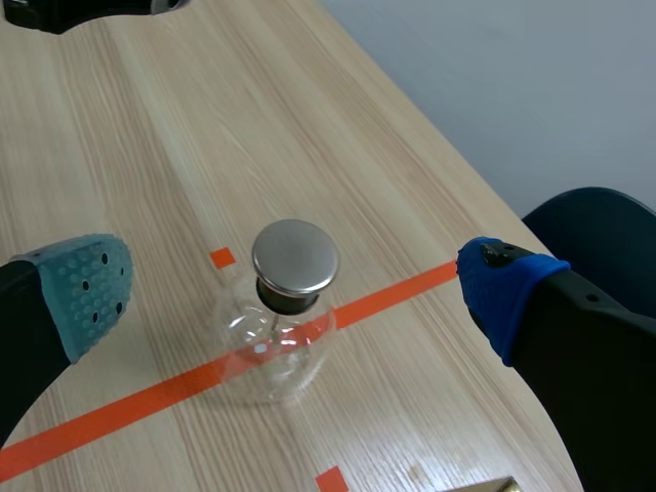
Question: Could you figure out which of the spot at (x=227, y=344) and the spot at (x=64, y=135) is farther away?
Answer: The spot at (x=64, y=135)

Question: Checking: how far is the flask at (x=273, y=354) from my camera right now? A rough figure will do.
Answer: 340 mm

Question: Find which of the spot at (x=624, y=346) and the spot at (x=189, y=28) lies farther from the camera.
Answer: The spot at (x=189, y=28)

Question: For my depth test, please say which of the spot at (x=342, y=433) and the spot at (x=582, y=52) is the farther object.
Answer: The spot at (x=582, y=52)

Question: please estimate depth for the spot at (x=620, y=132)
A rough figure will do.
Answer: 918 mm

